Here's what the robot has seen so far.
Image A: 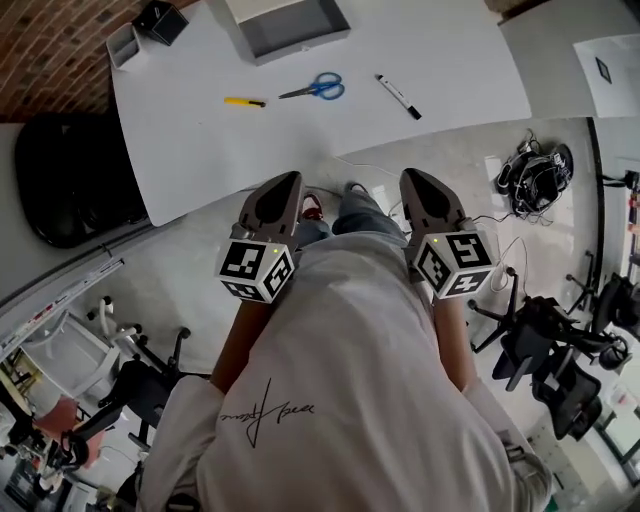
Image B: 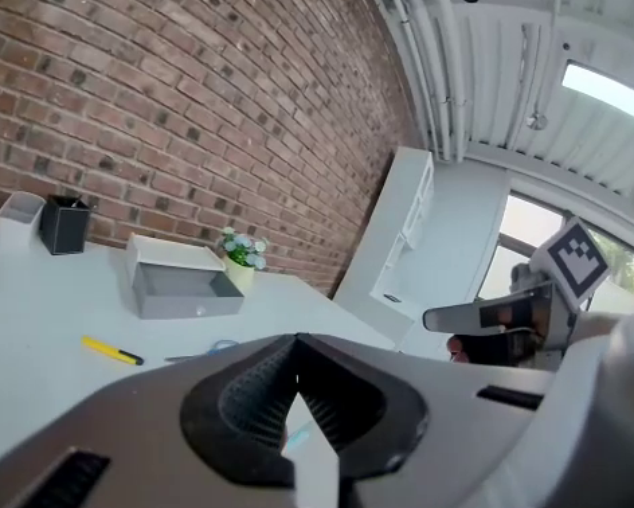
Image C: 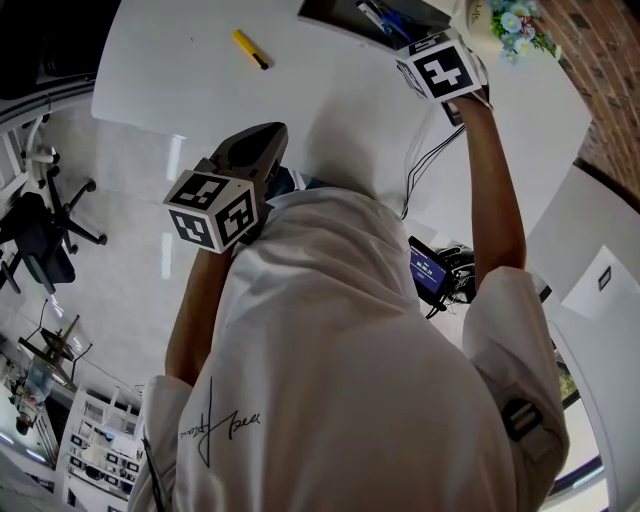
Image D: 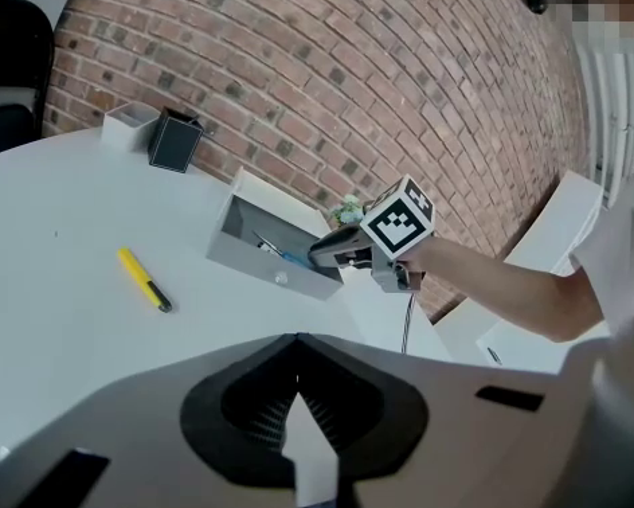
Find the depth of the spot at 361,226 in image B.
161.6cm

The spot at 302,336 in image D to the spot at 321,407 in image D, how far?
3.8cm

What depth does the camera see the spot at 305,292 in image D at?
36.7cm

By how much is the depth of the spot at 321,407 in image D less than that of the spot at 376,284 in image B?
136.4cm

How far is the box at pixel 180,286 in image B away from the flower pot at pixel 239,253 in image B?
20.9cm

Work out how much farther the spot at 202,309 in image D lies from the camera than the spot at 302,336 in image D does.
11.2cm

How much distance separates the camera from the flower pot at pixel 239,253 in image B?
60.6cm

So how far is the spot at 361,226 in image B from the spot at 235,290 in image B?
129.4cm

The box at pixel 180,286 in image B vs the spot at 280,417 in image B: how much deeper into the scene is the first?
35.8cm

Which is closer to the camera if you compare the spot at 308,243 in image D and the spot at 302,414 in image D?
The spot at 302,414 in image D

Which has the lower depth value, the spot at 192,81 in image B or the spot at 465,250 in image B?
The spot at 192,81 in image B

